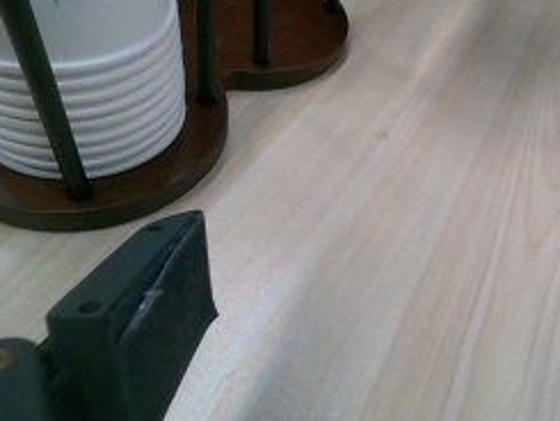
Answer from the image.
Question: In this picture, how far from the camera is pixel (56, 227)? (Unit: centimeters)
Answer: 17.7 cm.

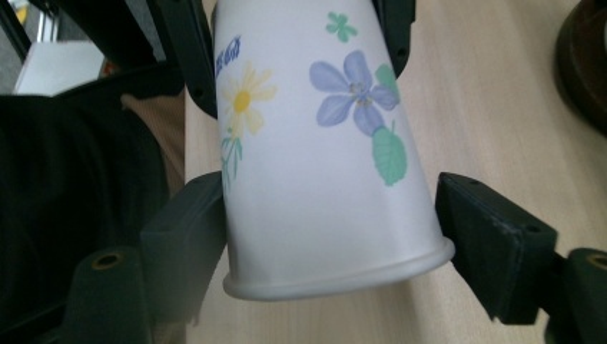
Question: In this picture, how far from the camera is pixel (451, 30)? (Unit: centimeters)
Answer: 17.0 cm.

